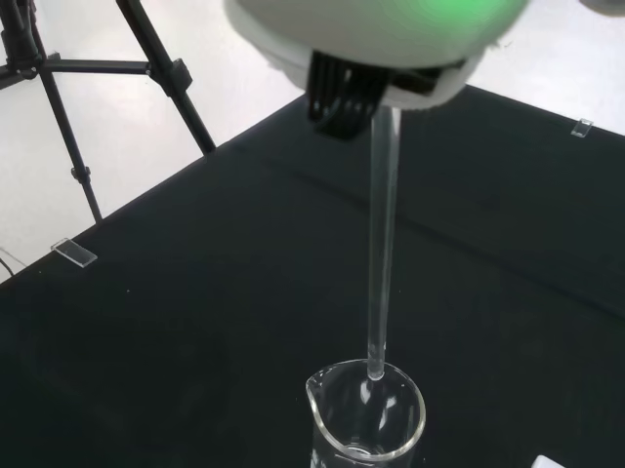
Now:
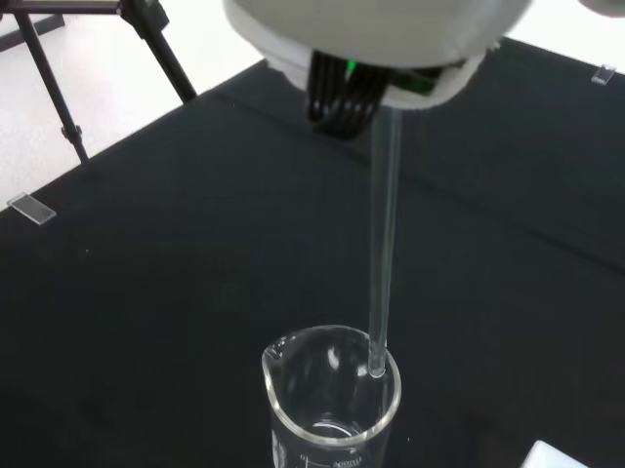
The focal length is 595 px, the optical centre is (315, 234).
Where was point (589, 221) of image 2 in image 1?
[573, 264]
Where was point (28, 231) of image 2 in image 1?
[74, 273]
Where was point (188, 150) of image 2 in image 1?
[213, 198]
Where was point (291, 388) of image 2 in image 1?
[330, 415]
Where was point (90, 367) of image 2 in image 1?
[140, 397]
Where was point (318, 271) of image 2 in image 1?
[337, 309]
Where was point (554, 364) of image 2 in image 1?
[547, 392]
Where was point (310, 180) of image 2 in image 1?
[324, 226]
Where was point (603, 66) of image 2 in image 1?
[580, 121]
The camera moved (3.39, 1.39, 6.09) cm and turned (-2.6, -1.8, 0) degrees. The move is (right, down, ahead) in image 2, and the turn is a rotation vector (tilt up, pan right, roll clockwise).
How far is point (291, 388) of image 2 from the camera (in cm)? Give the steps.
In image 1: (330, 415)
Lens distortion: small
Corrected for the turn = (330, 415) rotated by (2.6, 1.8, 0) degrees = (348, 386)
Disparity in x = 348 − 291 = 57 px
Pixels from centre = 348 − 315 = 33 px
Depth = (focal length × move right − pixels from centre × move ahead) ÷ disparity = (595 × 3.39 − 33 × 6.09) ÷ 57 = (2017.05 − 200.97) ÷ 57 = 1816.08 ÷ 57 = 31.9 cm
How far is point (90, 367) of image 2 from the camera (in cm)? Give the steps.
In image 1: (140, 397)
Lens distortion: small
Corrected for the turn = (140, 397) rotated by (2.6, 1.8, 0) degrees = (162, 367)
Disparity in x = 162 − 90 = 72 px
Pixels from centre = 162 − 315 = -153 px
Depth = (focal length × move right − pixels from centre × move ahead) ÷ disparity = (595 × 3.39 − (-153) × 6.09) ÷ 72 = (2017.05 − (-931.77)) ÷ 72 = 2948.82 ÷ 72 = 41.0 cm
